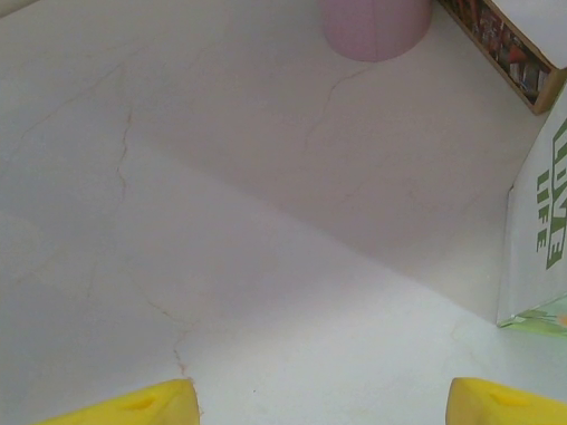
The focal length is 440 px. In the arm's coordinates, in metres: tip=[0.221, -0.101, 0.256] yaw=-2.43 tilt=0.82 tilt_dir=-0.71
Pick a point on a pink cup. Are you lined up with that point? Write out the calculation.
Pink cup: at (374, 10)
Going straight down, the gripper lands at: (378, 401)
Gap right in the picture ≈ 0.020 m
Gap up in the picture ≈ 0.297 m
Picture right, in the arm's axes = (cos(yaw), sin(yaw)) = (cos(-2.43), sin(-2.43)) = (-0.757, -0.653)
Picture up, in the arm's axes = (-sin(yaw), cos(yaw)) = (0.653, -0.757)
Move = gap right * picture right + gap up * picture up = 0.020 * (-0.757, -0.653) + 0.297 * (0.653, -0.757) = (0.179, -0.238) m
New position = tip + move = (0.221, -0.101) + (0.179, -0.238) = (0.400, -0.339) m
Distance to move = sqrt(0.179^2 + (-0.238)^2) = 0.298 m
Lined up (within 0.02 m)? 0.298 >= 0.02, so no
